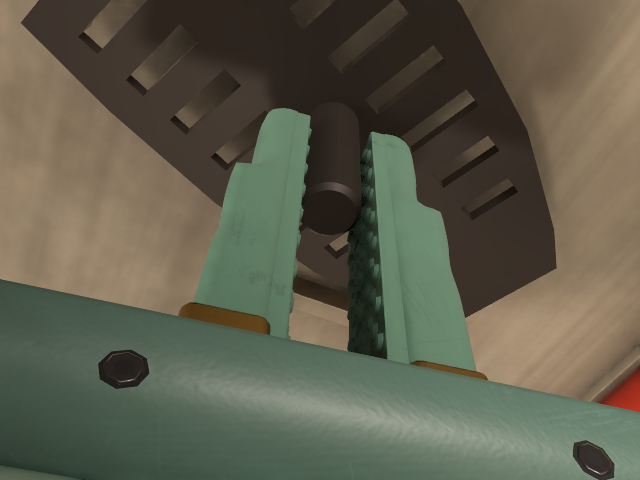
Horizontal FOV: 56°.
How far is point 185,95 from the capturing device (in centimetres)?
16.0

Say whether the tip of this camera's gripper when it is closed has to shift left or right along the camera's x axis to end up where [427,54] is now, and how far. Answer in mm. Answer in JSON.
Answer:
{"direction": "right", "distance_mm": 29}

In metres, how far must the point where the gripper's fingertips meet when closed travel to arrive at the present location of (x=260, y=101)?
0.026

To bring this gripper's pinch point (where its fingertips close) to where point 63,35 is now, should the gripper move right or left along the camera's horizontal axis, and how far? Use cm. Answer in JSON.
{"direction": "left", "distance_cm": 6.7}

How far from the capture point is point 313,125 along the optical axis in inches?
5.97

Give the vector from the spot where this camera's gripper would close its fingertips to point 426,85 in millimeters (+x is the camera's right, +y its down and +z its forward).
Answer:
(25, -19, 5)

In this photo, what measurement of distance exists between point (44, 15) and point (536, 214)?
14.4 cm

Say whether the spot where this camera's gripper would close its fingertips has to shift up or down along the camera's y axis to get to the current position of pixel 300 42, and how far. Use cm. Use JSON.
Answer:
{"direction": "up", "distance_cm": 2.9}

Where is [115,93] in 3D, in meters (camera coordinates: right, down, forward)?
(-0.054, -0.039, 0.161)

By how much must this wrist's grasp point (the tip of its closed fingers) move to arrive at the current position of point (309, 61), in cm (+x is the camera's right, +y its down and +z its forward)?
(-0.5, -2.5, 0.2)

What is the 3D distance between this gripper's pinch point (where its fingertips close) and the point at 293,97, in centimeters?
2.1

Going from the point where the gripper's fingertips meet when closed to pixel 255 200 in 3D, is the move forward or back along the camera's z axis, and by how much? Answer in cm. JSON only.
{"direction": "back", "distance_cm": 4.2}

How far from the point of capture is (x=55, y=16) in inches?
5.88

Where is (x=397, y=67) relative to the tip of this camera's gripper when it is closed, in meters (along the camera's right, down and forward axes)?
(0.017, -0.023, 0.003)

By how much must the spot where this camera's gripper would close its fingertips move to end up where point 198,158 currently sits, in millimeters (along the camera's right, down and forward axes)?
(-37, -2, 20)

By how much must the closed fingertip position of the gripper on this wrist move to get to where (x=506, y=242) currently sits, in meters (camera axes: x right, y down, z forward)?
(0.055, 0.022, 0.034)

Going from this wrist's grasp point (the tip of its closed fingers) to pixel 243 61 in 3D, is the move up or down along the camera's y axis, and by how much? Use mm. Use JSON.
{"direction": "up", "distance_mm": 25}

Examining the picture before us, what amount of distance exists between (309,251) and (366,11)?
0.075 meters

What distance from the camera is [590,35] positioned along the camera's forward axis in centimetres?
17.1
